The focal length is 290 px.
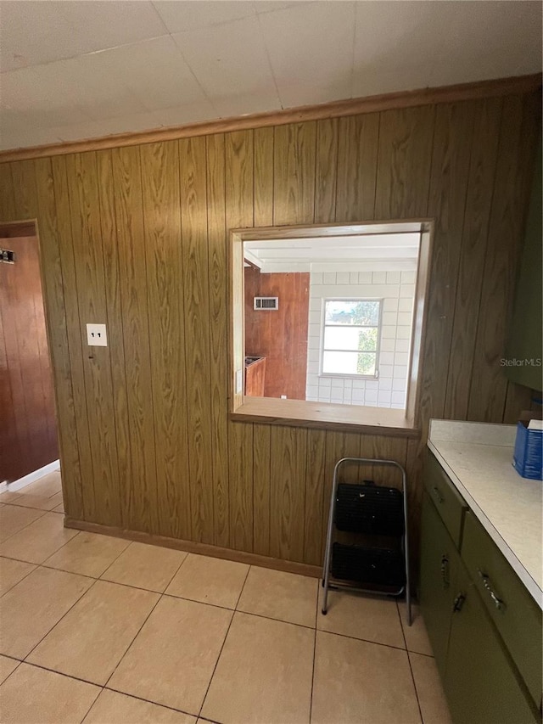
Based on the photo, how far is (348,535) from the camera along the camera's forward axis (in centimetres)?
161

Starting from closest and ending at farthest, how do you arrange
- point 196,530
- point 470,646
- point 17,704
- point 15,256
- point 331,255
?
1. point 470,646
2. point 17,704
3. point 196,530
4. point 15,256
5. point 331,255

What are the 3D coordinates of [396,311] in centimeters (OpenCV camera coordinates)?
(189, -77, 441)

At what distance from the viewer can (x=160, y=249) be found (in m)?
1.65

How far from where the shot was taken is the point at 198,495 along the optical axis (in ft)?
5.91

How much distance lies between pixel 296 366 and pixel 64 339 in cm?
346

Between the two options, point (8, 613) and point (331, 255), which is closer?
point (8, 613)

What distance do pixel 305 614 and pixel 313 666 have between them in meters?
0.22

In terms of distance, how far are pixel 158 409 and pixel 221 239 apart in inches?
41.7

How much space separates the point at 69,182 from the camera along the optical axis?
1.72 meters

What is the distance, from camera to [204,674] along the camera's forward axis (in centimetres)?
119

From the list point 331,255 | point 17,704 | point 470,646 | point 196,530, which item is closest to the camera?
point 470,646

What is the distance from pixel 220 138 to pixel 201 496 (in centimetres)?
199

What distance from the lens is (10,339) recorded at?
2416 mm

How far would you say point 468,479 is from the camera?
1.07 meters

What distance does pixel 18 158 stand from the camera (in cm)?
175

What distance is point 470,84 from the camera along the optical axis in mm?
1200

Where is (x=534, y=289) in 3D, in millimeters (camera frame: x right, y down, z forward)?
(996, -276, 1106)

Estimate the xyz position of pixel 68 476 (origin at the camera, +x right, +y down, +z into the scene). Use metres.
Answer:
(-1.42, 0.80, 2.04)

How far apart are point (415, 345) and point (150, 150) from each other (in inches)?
69.1

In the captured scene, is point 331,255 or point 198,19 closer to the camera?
point 198,19

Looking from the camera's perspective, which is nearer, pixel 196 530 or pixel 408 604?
pixel 408 604

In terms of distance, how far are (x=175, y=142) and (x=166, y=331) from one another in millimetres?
1002
